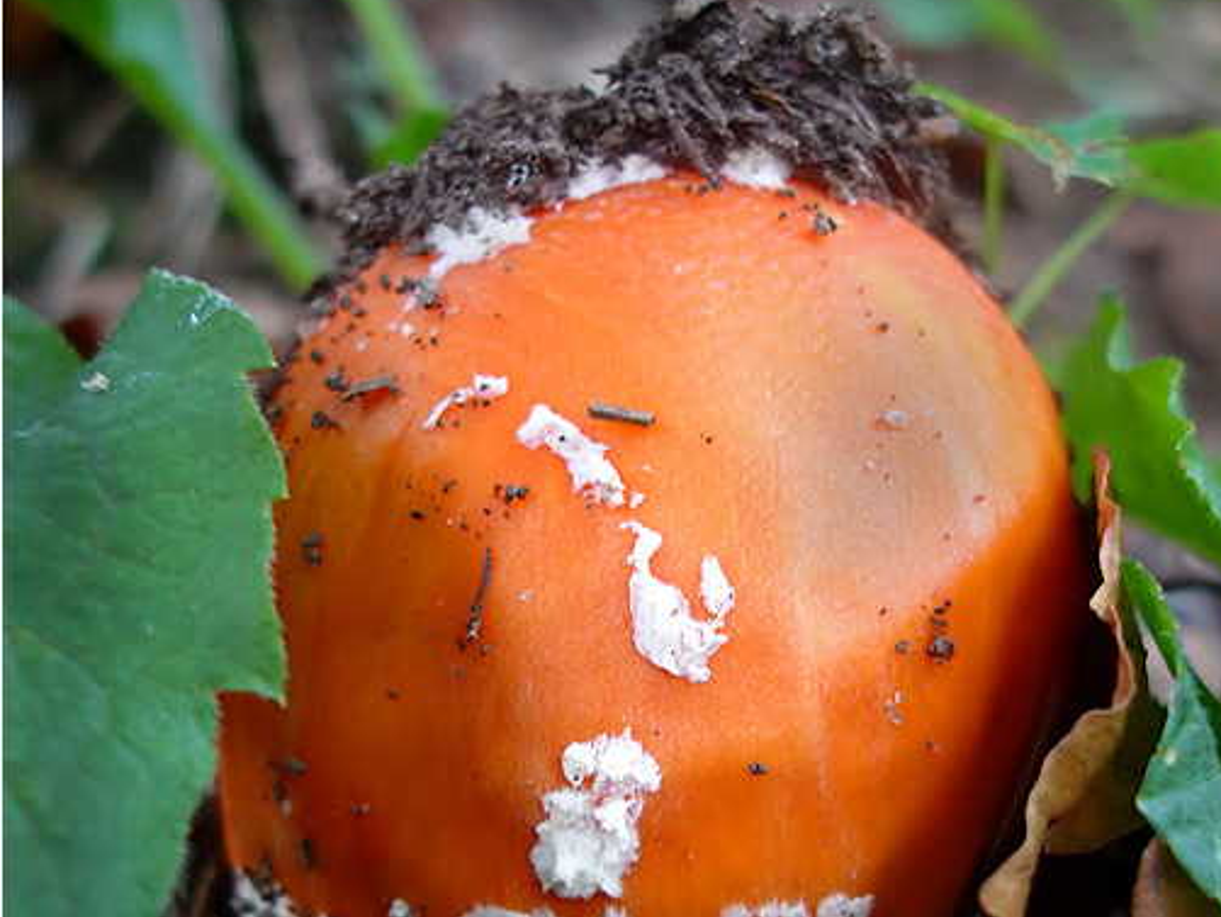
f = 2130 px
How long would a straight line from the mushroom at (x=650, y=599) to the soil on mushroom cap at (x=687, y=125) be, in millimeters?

41 mm

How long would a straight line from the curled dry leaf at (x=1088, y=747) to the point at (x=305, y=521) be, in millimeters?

59 mm

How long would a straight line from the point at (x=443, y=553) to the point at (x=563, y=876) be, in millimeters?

24 mm

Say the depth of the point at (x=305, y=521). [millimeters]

156 mm

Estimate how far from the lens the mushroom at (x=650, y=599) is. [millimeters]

144 mm

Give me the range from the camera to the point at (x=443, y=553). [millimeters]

148 mm

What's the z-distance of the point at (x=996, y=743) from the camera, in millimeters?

157 mm

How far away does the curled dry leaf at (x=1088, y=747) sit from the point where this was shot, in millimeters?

154 mm

